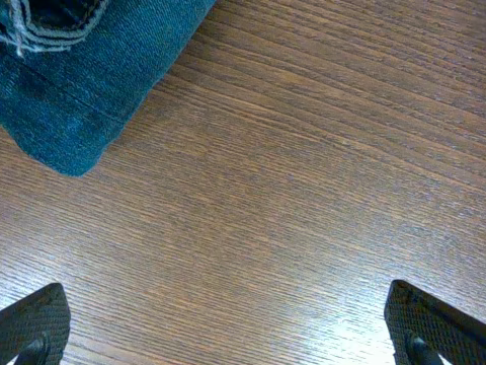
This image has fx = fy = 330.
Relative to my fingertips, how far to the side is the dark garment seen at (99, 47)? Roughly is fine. left: 4 cm
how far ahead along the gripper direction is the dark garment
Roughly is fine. 5 cm
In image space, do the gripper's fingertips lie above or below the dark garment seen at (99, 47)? below
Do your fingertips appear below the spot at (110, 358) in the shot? no
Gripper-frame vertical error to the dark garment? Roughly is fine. up: 6 cm
